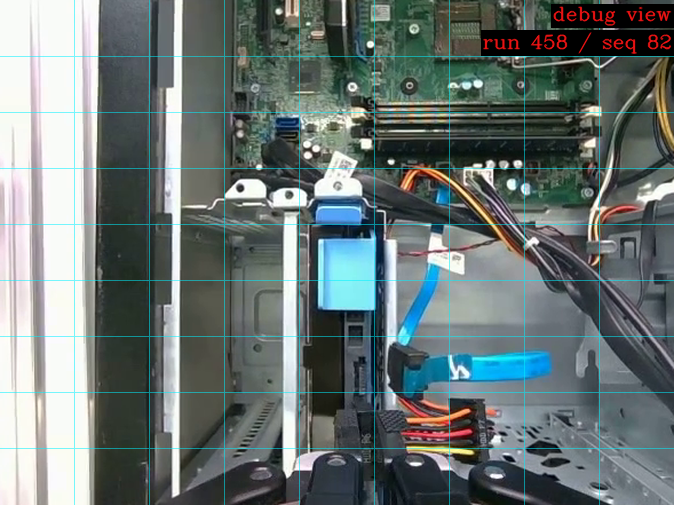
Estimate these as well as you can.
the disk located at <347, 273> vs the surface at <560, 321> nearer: The disk located at <347, 273>.
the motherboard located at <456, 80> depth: 30.9 centimeters.
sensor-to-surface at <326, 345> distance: 17.1 centimeters.
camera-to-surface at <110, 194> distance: 15.3 centimeters.
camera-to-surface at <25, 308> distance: 33.4 centimeters.
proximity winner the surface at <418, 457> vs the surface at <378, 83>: The surface at <418, 457>.
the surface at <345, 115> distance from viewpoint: 31.1 centimeters.
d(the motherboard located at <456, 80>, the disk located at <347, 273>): 20.4 centimeters.
